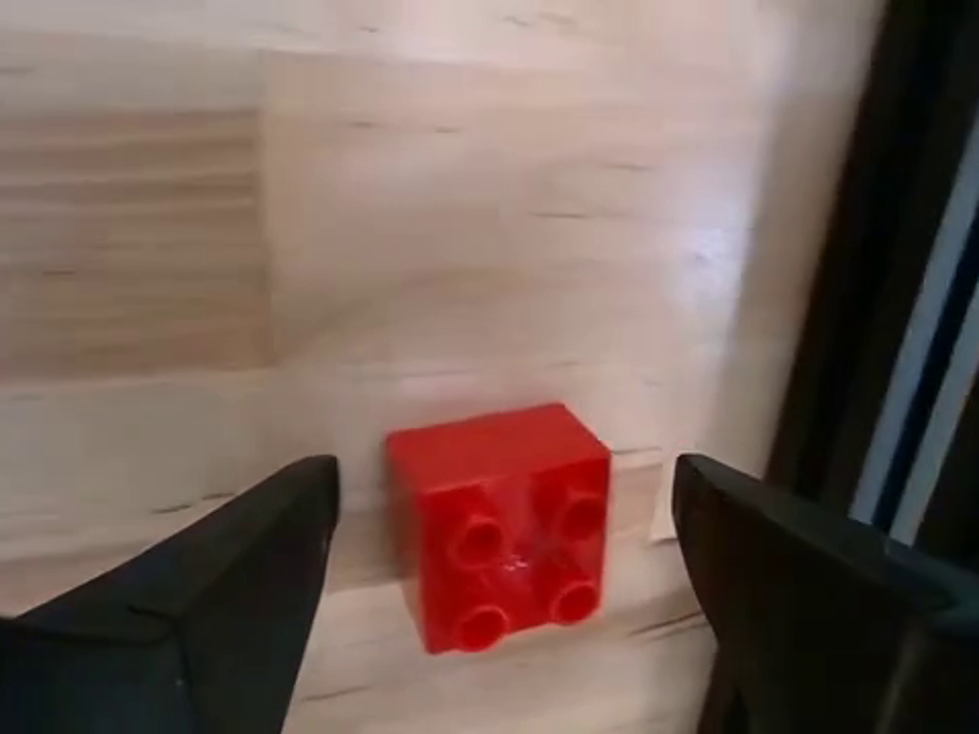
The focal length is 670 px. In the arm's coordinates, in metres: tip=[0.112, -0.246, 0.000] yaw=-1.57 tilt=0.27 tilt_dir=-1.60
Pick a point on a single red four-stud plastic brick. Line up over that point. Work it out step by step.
Single red four-stud plastic brick: at (500, 522)
Spot straight below the gripper: (512, 481)
Error right in the picture ≈ -0.006 m
Error up in the picture ≈ -0.001 m
Picture right, in the arm's axes = (cos(yaw), sin(yaw)) = (cos(-1.57), sin(-1.57)) = (0.001, -1.000)
Picture up, in the arm's axes = (-sin(yaw), cos(yaw)) = (1.000, 0.001)
Move = error right × picture right + error up × picture up = -0.006 × (0.001, -1.000) + (-0.001) × (1.000, 0.001) = (-0.001, 0.006) m
Goal = tip + move = (0.112, -0.246) + (-0.001, 0.006) = (0.111, -0.240) m
Length of the move = √((-0.001)² + 0.006²) = 0.006 m
Lined up before the move (within 0.02 m)? 0.006 < 0.02, so yes
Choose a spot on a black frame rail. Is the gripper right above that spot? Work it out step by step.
Black frame rail: at (945, 306)
Spot straight below the gripper: (512, 481)
Error right in the picture ≈ 0.082 m
Error up in the picture ≈ 0.024 m
Picture right, in the arm's axes = (cos(yaw), sin(yaw)) = (cos(-1.57), sin(-1.57)) = (0.001, -1.000)
Picture up, in the arm's axes = (-sin(yaw), cos(yaw)) = (1.000, 0.001)
Move = error right × picture right + error up × picture up = 0.082 × (0.001, -1.000) + 0.024 × (1.000, 0.001) = (0.024, -0.082) m
Goal = tip + move = (0.112, -0.246) + (0.024, -0.082) = (0.136, -0.328) m
Length of the move = √(0.024² + (-0.082)²) = 0.085 m
Lined up (within 0.02 m)? 0.085 ≥ 0.02, so no
